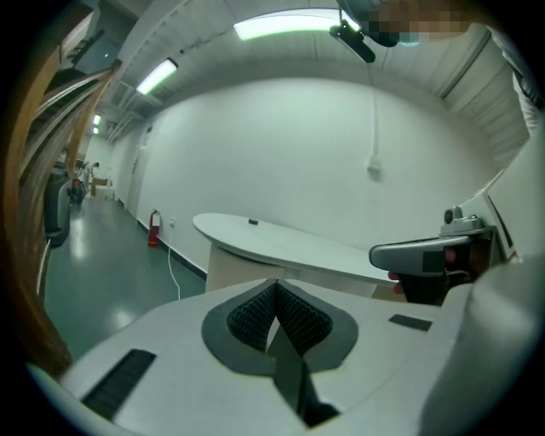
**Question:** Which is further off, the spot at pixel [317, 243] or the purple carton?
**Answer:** not in this picture

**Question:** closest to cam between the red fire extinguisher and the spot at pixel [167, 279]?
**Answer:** the spot at pixel [167, 279]

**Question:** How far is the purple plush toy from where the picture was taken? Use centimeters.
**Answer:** not visible

